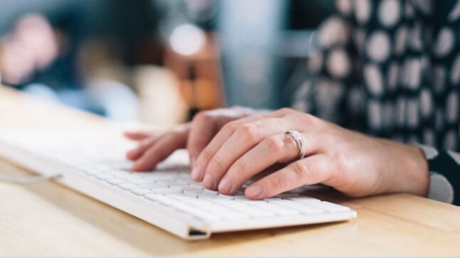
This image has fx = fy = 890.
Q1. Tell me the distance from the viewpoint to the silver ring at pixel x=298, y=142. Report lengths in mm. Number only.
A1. 577

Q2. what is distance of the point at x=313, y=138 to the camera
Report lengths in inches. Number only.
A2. 23.1

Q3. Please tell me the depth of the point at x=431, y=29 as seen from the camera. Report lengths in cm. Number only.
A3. 80.6

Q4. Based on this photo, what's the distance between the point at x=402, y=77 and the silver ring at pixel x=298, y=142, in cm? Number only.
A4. 29.3

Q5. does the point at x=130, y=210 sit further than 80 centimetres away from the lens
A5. No.

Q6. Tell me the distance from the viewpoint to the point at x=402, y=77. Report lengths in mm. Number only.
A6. 840

